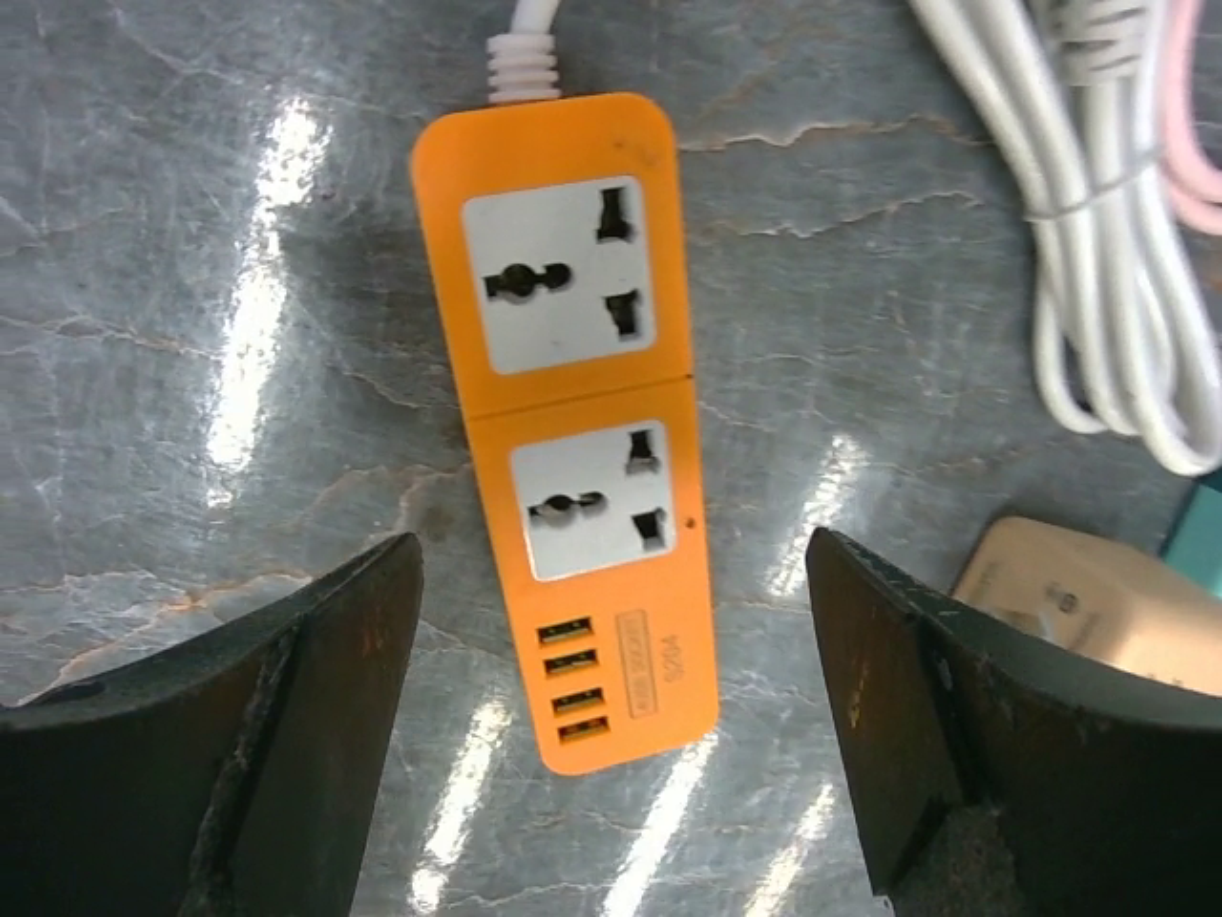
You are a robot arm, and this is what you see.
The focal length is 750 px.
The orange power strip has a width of 0.05 m.
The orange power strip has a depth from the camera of 0.16 m.
